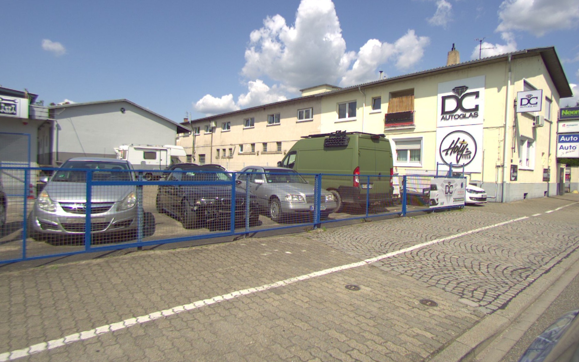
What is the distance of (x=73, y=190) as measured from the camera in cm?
506

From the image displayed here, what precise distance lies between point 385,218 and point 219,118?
32.1m

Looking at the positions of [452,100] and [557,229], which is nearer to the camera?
[557,229]

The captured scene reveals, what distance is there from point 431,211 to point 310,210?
5.69 meters

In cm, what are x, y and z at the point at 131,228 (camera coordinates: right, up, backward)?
(-270, -78, -559)

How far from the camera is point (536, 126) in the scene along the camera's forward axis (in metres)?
19.6

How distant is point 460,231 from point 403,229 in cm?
136

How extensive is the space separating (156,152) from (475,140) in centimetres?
2242

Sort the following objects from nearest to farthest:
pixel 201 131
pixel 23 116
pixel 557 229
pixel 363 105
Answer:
1. pixel 557 229
2. pixel 23 116
3. pixel 363 105
4. pixel 201 131

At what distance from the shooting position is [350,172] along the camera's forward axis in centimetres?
1031

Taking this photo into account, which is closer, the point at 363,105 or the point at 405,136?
the point at 405,136

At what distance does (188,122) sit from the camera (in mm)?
45205

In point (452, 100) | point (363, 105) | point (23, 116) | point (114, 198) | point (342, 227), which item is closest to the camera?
point (114, 198)

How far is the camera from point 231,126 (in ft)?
121

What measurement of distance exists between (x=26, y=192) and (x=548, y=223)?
41.3 feet

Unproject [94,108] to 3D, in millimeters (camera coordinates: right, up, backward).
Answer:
(-17692, 6317, -29517)

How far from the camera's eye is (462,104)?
1850cm

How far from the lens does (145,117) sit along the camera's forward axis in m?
32.5

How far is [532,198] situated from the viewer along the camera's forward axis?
18732mm

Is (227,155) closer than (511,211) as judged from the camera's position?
No

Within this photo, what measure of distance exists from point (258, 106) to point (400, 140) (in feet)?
50.4

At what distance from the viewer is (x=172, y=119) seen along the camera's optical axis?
3395cm

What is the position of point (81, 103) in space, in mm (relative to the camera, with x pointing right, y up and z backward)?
(-18264, 6523, -28476)
